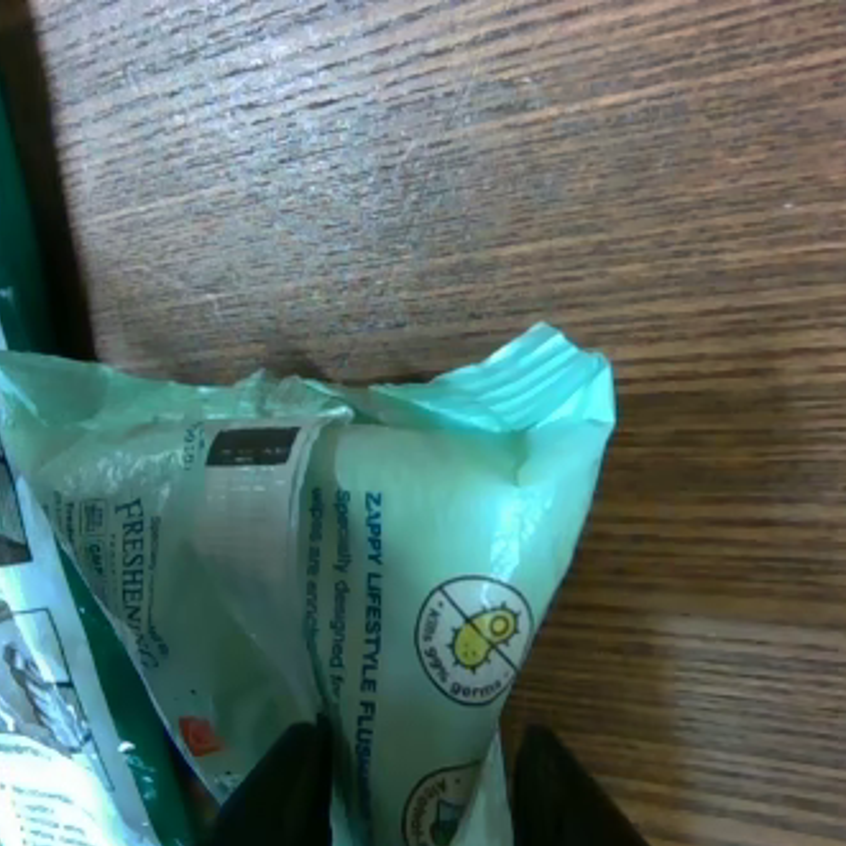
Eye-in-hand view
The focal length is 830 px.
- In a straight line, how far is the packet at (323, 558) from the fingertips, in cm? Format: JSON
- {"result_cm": 2.9}
